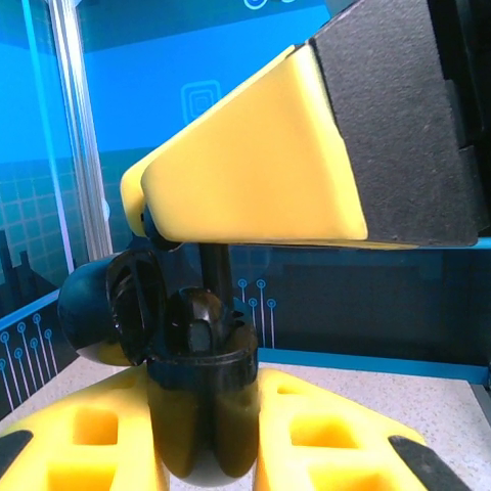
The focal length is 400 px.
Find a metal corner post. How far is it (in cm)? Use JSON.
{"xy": [84, 109], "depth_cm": 78.2}
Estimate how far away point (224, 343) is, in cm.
6.9
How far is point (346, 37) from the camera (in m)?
0.067
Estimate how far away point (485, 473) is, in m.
0.454
